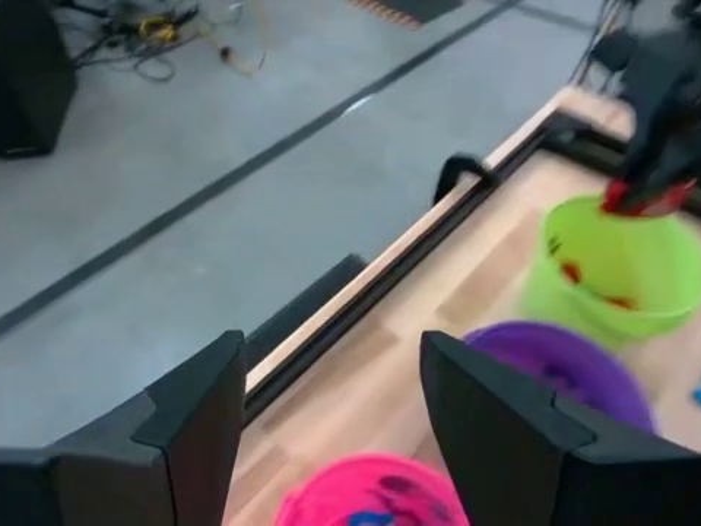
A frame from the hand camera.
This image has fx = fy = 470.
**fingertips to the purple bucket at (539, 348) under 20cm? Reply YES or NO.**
NO

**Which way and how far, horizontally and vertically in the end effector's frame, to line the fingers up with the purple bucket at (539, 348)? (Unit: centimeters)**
right: 20.4; down: 15.0

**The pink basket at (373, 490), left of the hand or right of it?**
right

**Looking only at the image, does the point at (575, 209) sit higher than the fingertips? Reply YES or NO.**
YES

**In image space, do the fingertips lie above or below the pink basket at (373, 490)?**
above

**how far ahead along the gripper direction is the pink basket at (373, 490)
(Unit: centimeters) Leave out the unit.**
19.1

